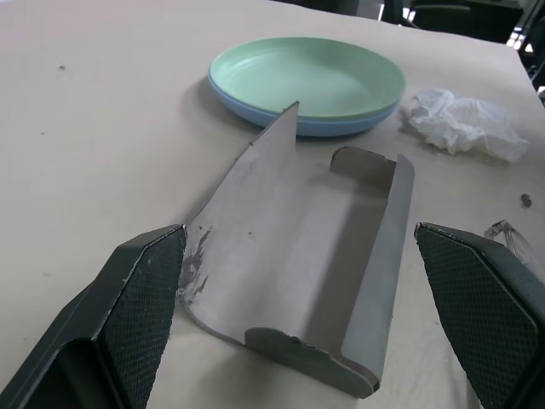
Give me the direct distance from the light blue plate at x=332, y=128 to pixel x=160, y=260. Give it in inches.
7.9 inches.
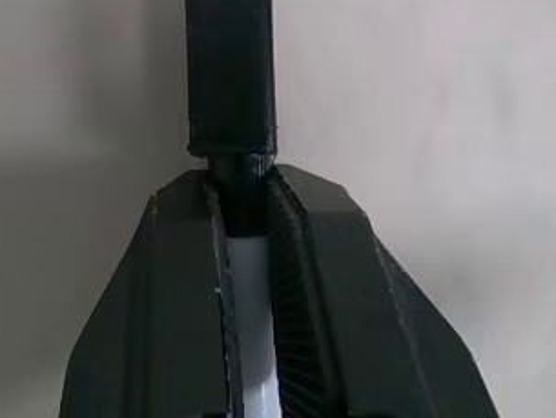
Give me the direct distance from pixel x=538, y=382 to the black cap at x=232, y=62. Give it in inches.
2.9 inches.
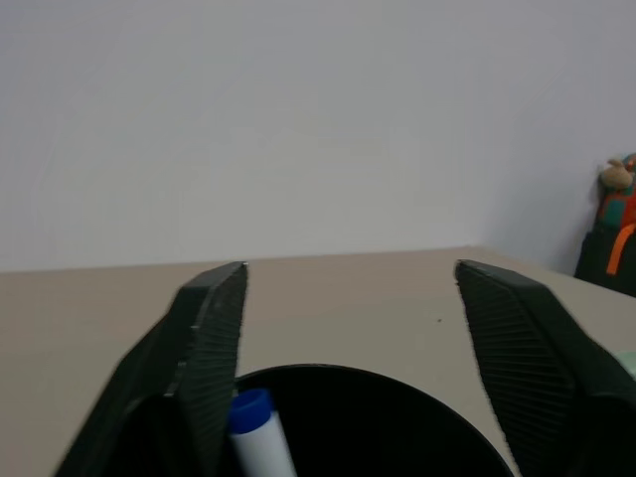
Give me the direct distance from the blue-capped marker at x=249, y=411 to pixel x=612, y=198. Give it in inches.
44.8 inches.
